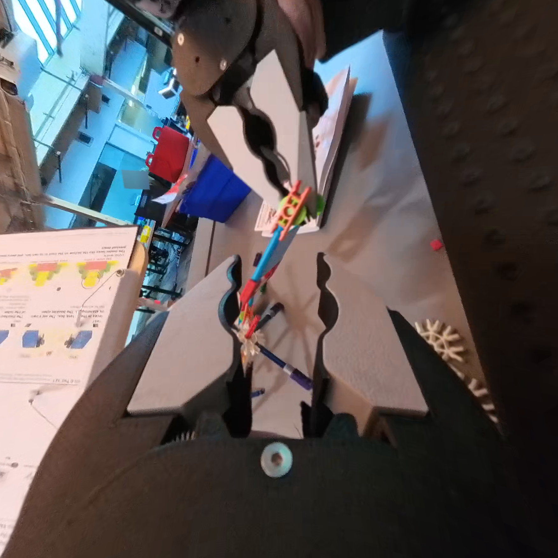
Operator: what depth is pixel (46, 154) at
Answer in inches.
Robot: 190.3
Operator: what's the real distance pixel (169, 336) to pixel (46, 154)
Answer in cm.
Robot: 683.7
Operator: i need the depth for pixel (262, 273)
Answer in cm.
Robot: 18.6
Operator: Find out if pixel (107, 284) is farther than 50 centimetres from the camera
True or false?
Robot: False.
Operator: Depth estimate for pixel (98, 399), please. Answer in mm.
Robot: 63
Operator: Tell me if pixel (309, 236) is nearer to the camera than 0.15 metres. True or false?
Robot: False.
